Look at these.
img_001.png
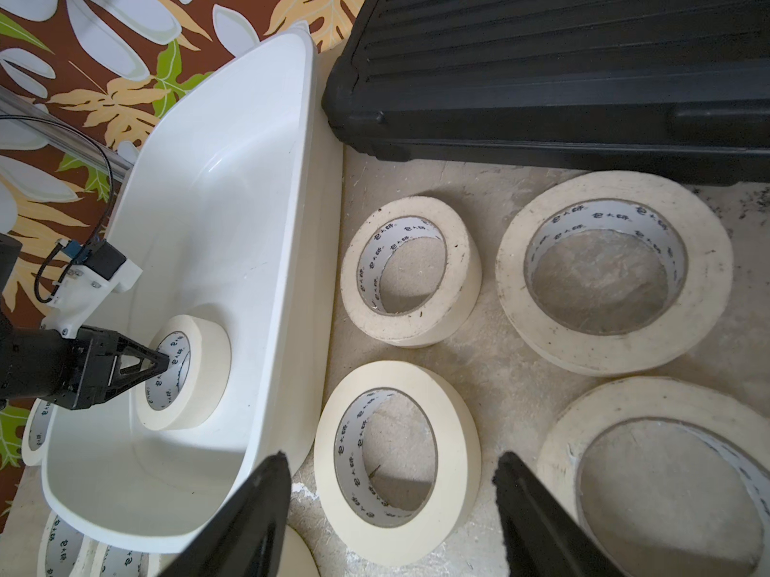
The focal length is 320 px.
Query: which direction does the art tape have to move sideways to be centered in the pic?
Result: right
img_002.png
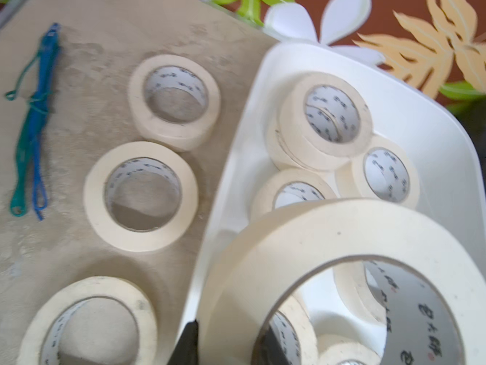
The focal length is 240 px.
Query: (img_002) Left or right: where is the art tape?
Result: left
